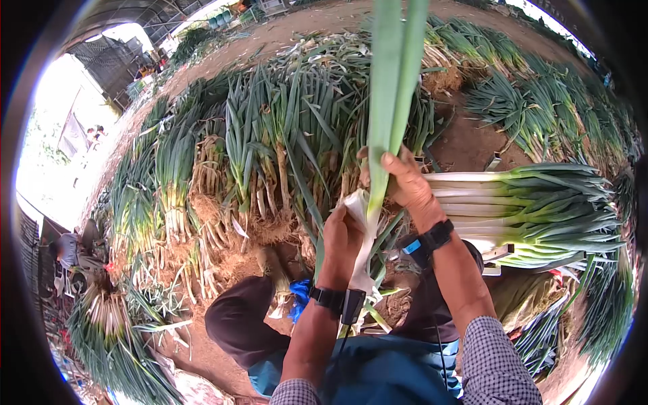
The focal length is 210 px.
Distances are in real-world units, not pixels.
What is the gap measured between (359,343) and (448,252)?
29.6 centimetres

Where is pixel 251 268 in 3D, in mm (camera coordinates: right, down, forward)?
(-390, 281, 903)

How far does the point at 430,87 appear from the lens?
3.727 feet

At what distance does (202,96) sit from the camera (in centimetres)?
124.8

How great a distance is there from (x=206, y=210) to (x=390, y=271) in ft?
2.81

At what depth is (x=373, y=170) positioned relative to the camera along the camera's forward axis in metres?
0.33

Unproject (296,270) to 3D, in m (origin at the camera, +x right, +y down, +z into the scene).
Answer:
(-0.162, 0.267, 0.872)

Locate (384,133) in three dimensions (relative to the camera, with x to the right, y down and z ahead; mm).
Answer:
(73, -108, 278)

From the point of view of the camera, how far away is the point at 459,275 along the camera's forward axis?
0.959ft

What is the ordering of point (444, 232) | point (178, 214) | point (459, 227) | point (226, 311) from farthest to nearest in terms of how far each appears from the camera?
1. point (178, 214)
2. point (459, 227)
3. point (226, 311)
4. point (444, 232)

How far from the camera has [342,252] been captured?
393 mm

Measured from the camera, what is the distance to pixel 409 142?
95.8 cm

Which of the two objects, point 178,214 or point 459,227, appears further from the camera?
point 178,214

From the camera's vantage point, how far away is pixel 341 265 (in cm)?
38.8

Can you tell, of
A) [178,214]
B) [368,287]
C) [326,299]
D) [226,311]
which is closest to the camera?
[326,299]

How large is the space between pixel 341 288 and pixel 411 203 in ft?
0.68

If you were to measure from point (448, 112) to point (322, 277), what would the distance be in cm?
123.4

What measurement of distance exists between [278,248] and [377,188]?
676mm

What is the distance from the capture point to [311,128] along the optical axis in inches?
34.23

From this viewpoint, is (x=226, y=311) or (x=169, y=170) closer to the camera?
(x=226, y=311)

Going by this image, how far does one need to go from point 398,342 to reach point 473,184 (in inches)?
20.45

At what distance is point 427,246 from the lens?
34.0 cm

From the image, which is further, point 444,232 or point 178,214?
point 178,214
